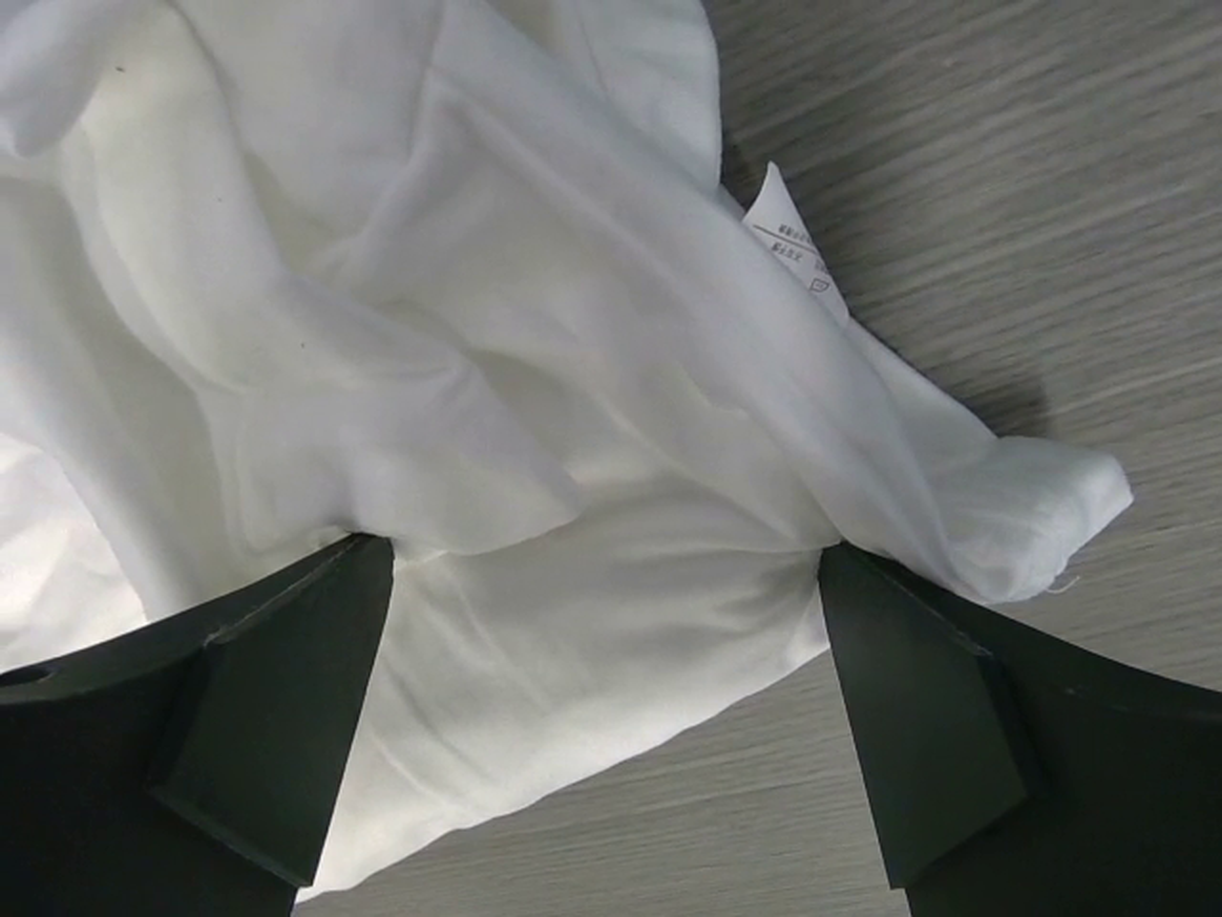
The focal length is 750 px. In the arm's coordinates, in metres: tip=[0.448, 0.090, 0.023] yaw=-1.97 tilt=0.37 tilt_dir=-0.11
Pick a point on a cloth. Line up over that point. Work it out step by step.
Cloth: at (396, 268)
Spot straight below the gripper: (599, 548)
Offset right in the picture ≈ -0.036 m
Offset up in the picture ≈ 0.054 m
Picture right, in the arm's axes = (cos(yaw), sin(yaw)) = (cos(-1.97), sin(-1.97)) = (-0.389, -0.921)
Picture up, in the arm's axes = (-sin(yaw), cos(yaw)) = (0.921, -0.389)
Move = offset right * picture right + offset up * picture up = -0.036 * (-0.389, -0.921) + 0.054 * (0.921, -0.389) = (0.064, 0.012) m
Goal = tip + move = (0.448, 0.090) + (0.064, 0.012) = (0.512, 0.102) m
Length of the move = sqrt(0.064^2 + 0.012^2) = 0.065 m
Lined up already (within 0.02 m)? 0.065 >= 0.02, so no
